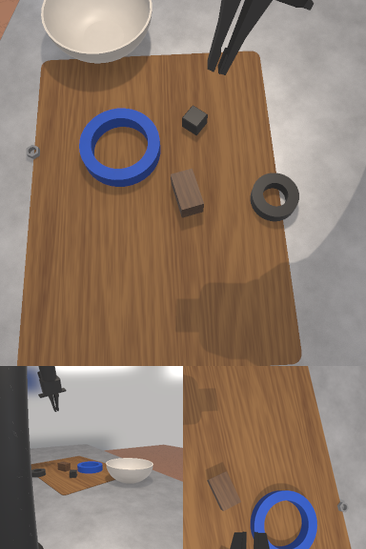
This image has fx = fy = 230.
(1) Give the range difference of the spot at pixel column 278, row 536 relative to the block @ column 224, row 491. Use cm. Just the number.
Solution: 5.4
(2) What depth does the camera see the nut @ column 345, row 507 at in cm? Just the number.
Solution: 43.3
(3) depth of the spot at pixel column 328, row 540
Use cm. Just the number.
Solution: 41.7
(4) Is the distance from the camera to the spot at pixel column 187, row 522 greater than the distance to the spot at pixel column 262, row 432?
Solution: Nope.
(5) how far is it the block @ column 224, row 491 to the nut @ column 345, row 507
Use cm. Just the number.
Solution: 22.9
